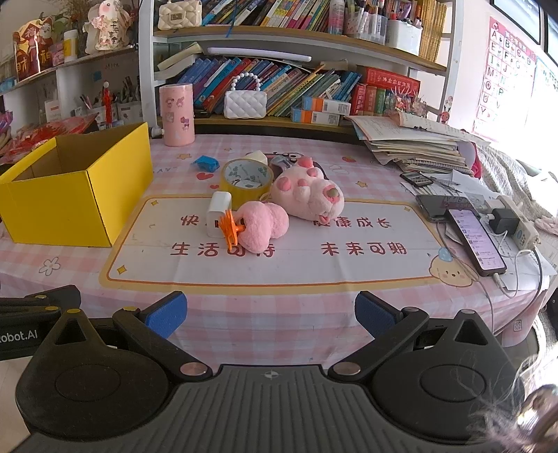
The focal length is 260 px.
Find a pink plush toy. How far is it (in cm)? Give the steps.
Pixel: (309, 197)
Edge pixels: (283, 171), (331, 219)
Span in pixels = √((331 - 283)² + (219 - 171)²) = 68 px
Real span ≈ 9.8 cm
Distance = focal length · real span / span in pixels = 260 · 9.8 / 68 = 37.5 cm
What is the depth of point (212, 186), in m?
0.464
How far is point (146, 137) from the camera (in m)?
0.420
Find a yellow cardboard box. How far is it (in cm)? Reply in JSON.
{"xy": [74, 191], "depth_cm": 25.4}
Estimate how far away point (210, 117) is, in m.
0.733
